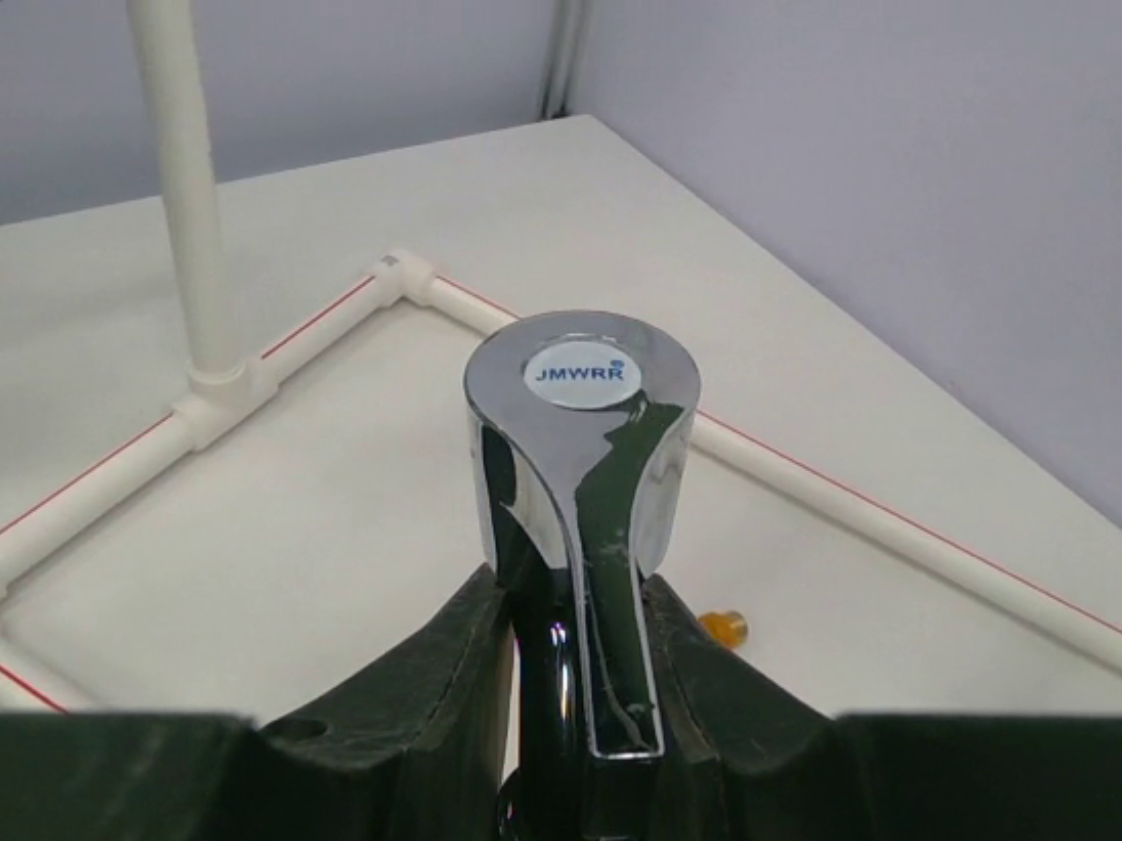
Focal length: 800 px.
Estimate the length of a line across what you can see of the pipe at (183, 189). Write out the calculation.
True span ~ 2.4 cm
Edge pixels: (162, 193), (213, 185)
Span in pixels = sqrt((213 - 162)**2 + (193 - 185)**2) = 52 px
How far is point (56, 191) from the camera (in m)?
0.650
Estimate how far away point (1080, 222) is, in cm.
57.2
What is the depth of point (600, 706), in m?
0.103
